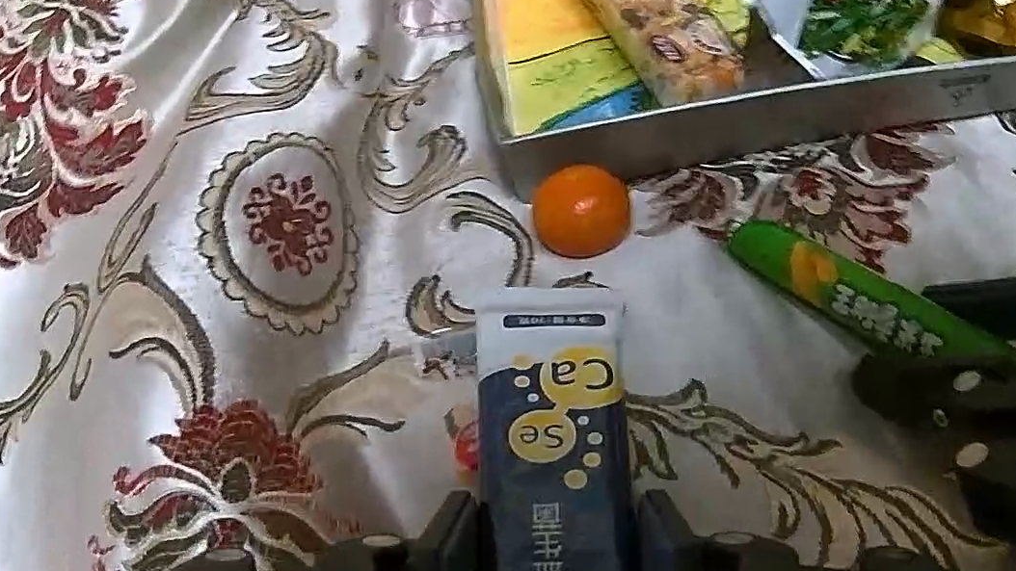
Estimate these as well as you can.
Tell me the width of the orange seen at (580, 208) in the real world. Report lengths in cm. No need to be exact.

About 3 centimeters.

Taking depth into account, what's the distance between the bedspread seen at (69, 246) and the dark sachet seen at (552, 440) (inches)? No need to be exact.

About 9 inches.

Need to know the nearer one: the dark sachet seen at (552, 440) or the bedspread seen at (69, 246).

The dark sachet.

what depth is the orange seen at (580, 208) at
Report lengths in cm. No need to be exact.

About 23 centimeters.

